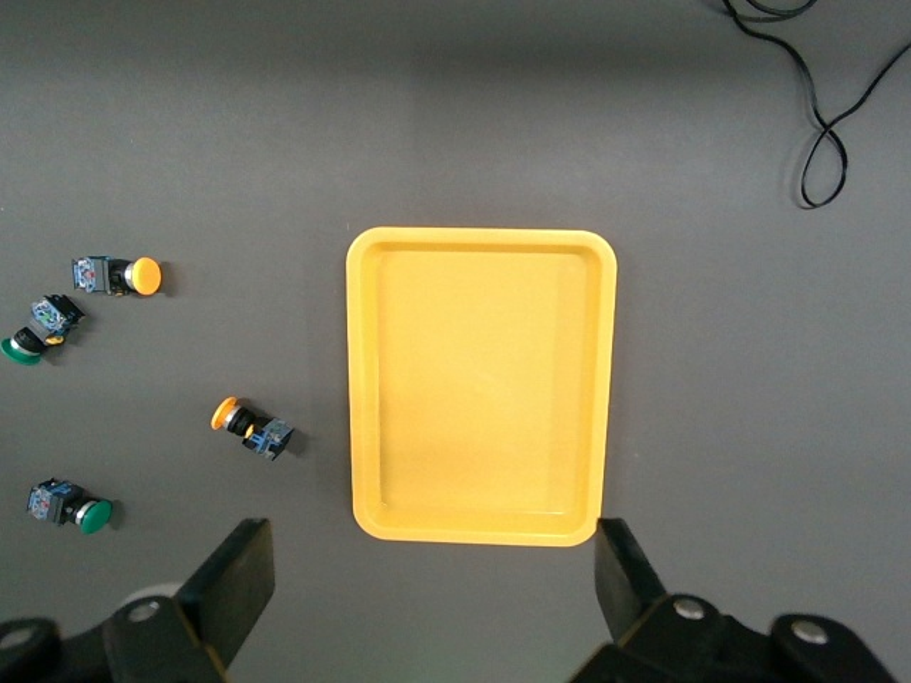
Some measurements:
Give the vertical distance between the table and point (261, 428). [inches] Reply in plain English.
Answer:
Relative to the table, the height of point (261, 428) is 1.1 inches.
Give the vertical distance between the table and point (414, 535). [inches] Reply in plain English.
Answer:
Measured up from the table, point (414, 535) is at 1.1 inches.
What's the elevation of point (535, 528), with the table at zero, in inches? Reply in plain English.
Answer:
Point (535, 528) is 0.8 inches above the table.
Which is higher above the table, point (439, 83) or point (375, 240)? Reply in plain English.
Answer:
Of point (439, 83) and point (375, 240), point (375, 240) is higher.
